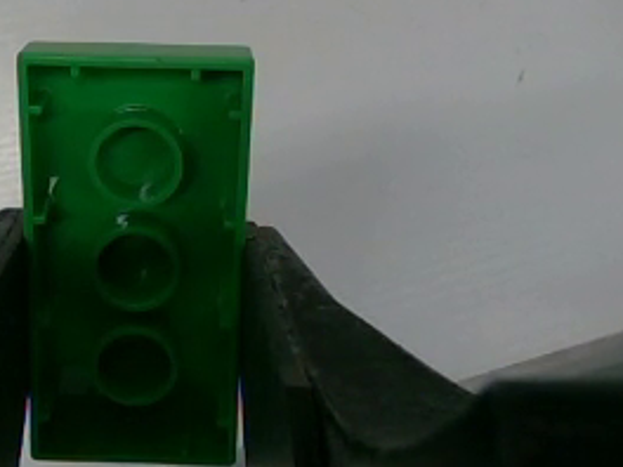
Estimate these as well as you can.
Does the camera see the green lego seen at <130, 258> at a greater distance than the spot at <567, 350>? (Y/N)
N
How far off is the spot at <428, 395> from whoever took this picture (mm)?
roughly 82mm
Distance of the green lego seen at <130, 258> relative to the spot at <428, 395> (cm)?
roughly 6.3cm
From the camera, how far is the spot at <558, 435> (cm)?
roughly 3.6cm
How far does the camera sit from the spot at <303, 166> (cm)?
roughly 36.0cm
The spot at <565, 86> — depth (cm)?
roughly 38.8cm
